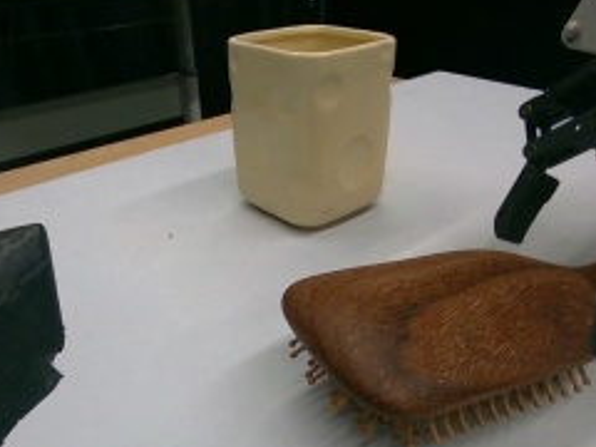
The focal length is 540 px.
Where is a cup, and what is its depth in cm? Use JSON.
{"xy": [311, 122], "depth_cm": 30.1}
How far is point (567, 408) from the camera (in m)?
0.220
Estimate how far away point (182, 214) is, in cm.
37.3
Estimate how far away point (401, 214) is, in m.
0.368
